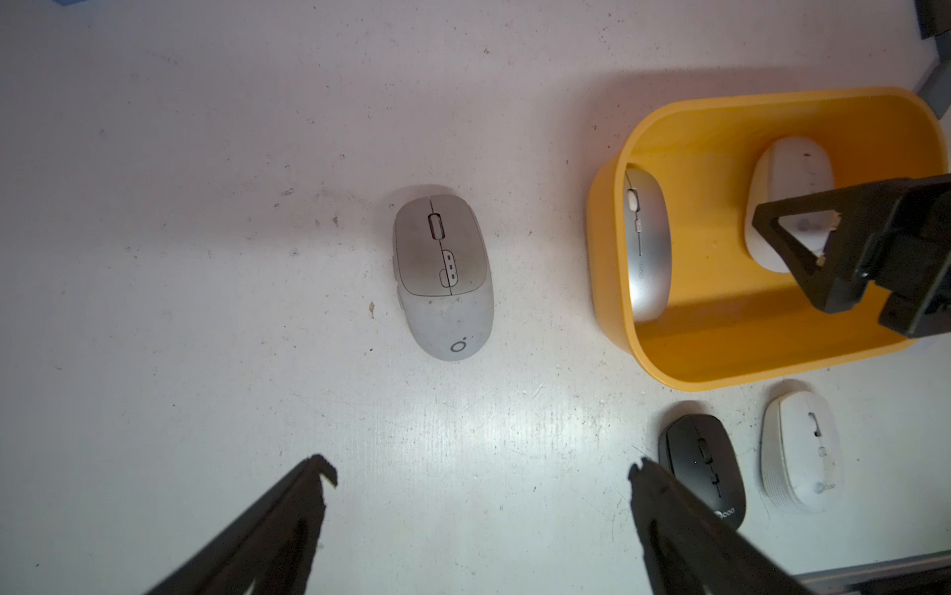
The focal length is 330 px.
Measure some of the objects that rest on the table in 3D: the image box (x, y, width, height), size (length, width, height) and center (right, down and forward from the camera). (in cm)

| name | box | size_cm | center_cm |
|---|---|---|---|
| gray computer mouse | [393, 194, 101, 167] | [10.3, 5.9, 3.7] | [-2.1, -1.2, 22.7] |

